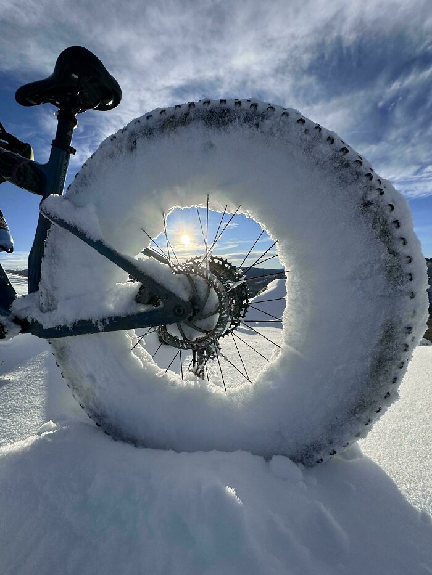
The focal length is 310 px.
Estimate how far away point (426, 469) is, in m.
0.552
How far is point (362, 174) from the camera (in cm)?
50.7
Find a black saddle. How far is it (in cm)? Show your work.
Pixel: (74, 83)
Edges: (17, 89), (116, 81)
Span in pixels = √((116 − 17)² + (89 − 81)²) = 99 px
Actual span ≈ 23.0 cm
Distance = focal length × actual span / span in pixels = 310 × 23.0 / 99 = 72.0 cm
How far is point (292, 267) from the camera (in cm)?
58.5
